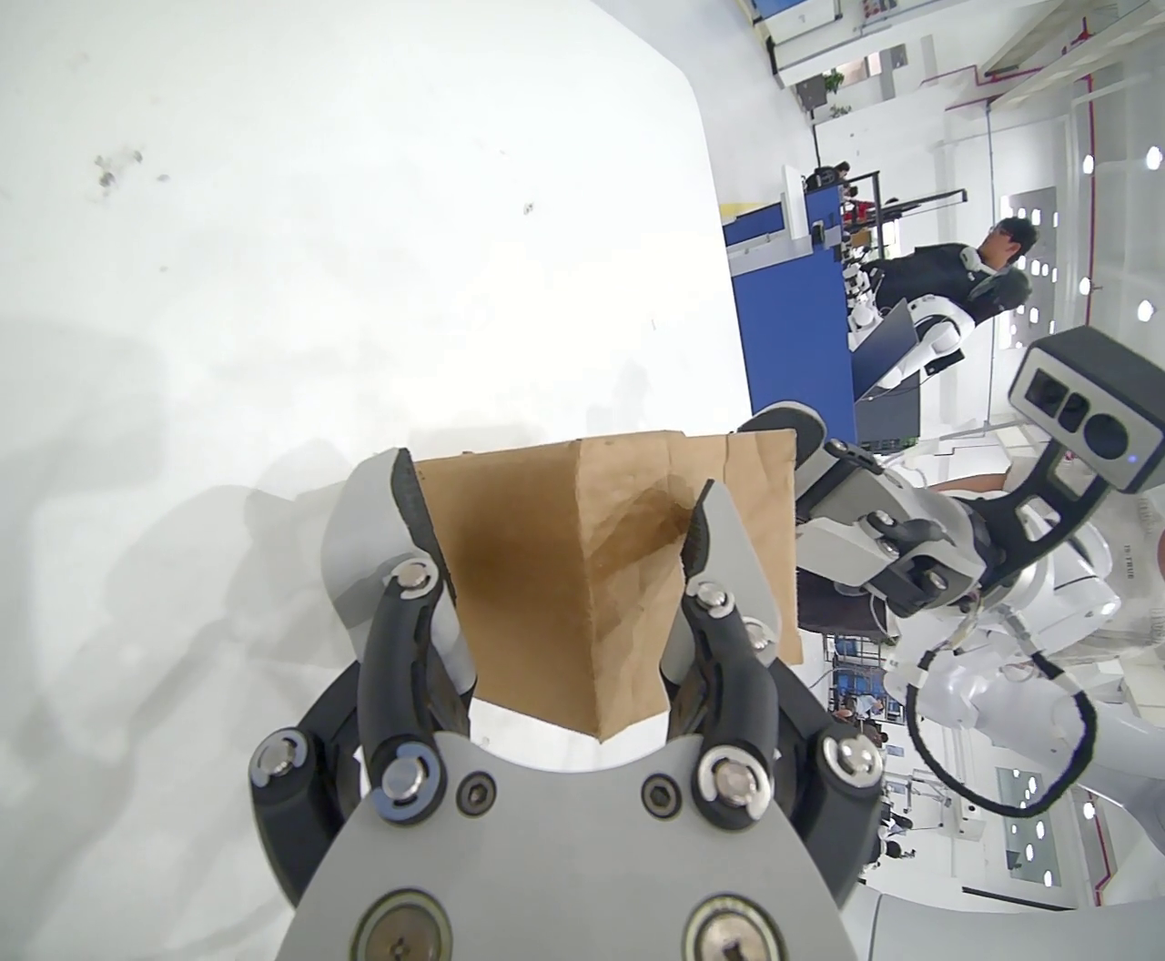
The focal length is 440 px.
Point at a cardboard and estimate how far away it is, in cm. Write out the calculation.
Location: (547, 564)
Edges: (602, 436), (640, 721)
Apparent span = sqrt((640 - 602)^2 + (721 - 436)^2) = 288 px
Actual span ≈ 8.1 cm
Depth = focal length * actual span / apparent span = 440 * 8.1 / 288 = 12.4 cm
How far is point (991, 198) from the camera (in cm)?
454.8
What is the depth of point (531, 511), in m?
0.115
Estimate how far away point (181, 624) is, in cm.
10.4
